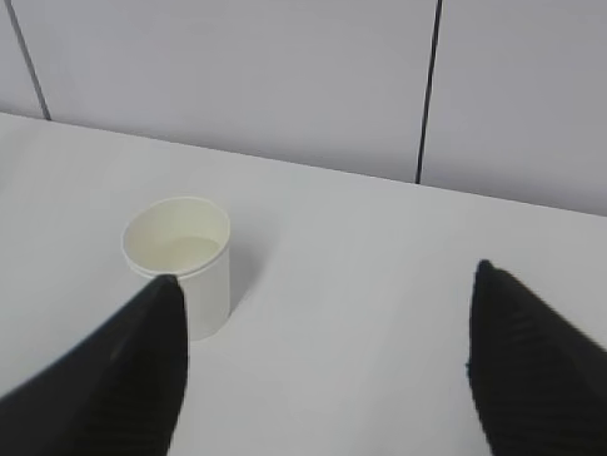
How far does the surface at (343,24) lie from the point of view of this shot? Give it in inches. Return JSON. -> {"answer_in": 19.7}
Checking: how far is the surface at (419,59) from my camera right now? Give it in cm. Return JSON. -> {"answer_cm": 50.3}
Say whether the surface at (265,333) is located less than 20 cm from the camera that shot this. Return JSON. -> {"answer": false}
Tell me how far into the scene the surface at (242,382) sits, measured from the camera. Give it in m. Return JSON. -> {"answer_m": 0.440}
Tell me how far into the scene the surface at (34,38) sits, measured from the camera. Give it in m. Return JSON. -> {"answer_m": 0.608}
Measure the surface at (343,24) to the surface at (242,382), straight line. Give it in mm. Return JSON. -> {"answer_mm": 293}
